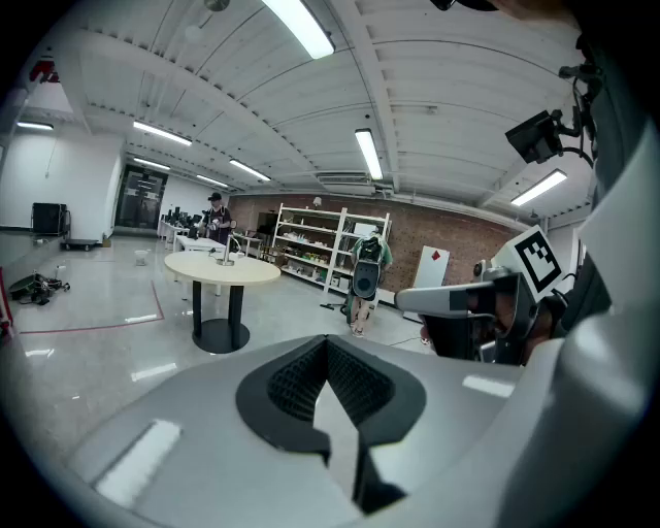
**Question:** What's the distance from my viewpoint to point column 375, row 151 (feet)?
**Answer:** 6.1 feet

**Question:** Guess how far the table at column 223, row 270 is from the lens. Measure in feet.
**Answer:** 3.4 feet

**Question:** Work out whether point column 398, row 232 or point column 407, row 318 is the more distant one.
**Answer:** Point column 398, row 232

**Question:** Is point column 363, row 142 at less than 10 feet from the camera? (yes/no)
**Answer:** Yes

